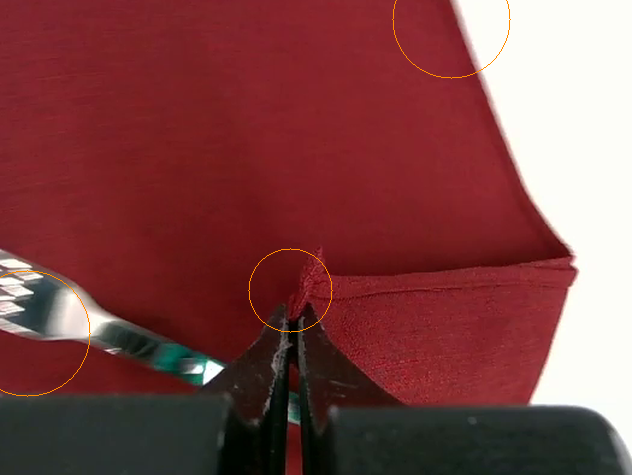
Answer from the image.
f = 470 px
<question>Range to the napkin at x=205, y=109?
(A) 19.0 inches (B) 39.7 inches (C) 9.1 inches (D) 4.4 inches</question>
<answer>(C)</answer>
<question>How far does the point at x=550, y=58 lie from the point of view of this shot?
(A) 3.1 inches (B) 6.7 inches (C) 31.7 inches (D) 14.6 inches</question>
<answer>(D)</answer>
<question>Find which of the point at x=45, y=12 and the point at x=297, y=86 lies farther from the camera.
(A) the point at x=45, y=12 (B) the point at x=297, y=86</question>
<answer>(B)</answer>
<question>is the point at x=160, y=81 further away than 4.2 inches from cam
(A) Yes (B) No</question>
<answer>(A)</answer>
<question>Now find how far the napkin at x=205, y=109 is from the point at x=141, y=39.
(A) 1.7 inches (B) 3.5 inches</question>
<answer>(A)</answer>
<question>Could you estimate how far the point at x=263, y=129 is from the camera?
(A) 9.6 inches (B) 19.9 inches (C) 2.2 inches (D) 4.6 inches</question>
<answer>(A)</answer>
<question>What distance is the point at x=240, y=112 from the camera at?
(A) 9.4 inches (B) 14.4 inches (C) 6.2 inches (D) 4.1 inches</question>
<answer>(A)</answer>
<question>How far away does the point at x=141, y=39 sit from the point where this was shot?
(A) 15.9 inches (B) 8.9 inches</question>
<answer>(B)</answer>
